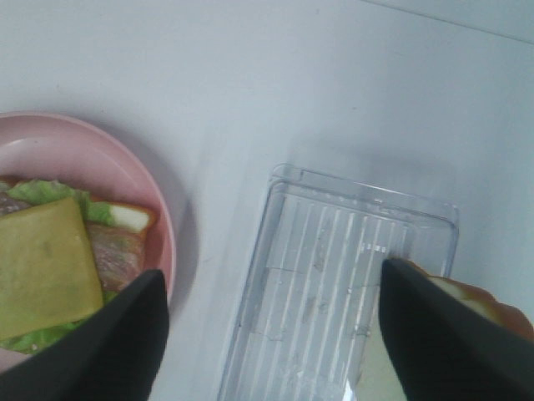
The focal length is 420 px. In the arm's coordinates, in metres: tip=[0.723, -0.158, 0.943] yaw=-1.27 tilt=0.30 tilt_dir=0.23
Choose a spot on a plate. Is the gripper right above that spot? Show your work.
Plate: at (43, 145)
Going straight down, the gripper lands at: (255, 208)
Offset right in the image ≈ -0.157 m
Offset up in the image ≈ 0.048 m
Image right, in the arm's axes = (cos(yaw), sin(yaw)) = (cos(-1.27), sin(-1.27)) = (0.296, -0.955)
Image up, in the arm's axes = (-sin(yaw), cos(yaw)) = (0.955, 0.296)
Move = offset right × image right + offset up × image up = -0.157 × (0.296, -0.955) + 0.048 × (0.955, 0.296) = (-0.001, 0.164) m
Target = tip + move = (0.723, -0.158) + (-0.001, 0.164) = (0.722, 0.006) m
Distance to move = √((-0.001)² + 0.164²) = 0.164 m
Lined up (within 0.02 m)? 0.164 ≥ 0.02, so no
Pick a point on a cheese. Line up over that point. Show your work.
Cheese: at (51, 287)
Going straight down, the gripper lands at: (255, 208)
Offset right in the image ≈ -0.139 m
Offset up in the image ≈ -0.049 m
Image right, in the arm's axes = (cos(yaw), sin(yaw)) = (cos(-1.27), sin(-1.27)) = (0.296, -0.955)
Image up, in the arm's axes = (-sin(yaw), cos(yaw)) = (0.955, 0.296)
Move = offset right × image right + offset up × image up = -0.139 × (0.296, -0.955) + (-0.049) × (0.955, 0.296) = (-0.088, 0.118) m
Target = tip + move = (0.723, -0.158) + (-0.088, 0.118) = (0.635, -0.040) m
Distance to move = √((-0.088)² + 0.118²) = 0.147 m
Lined up already (within 0.02 m)? 0.147 ≥ 0.02, so no
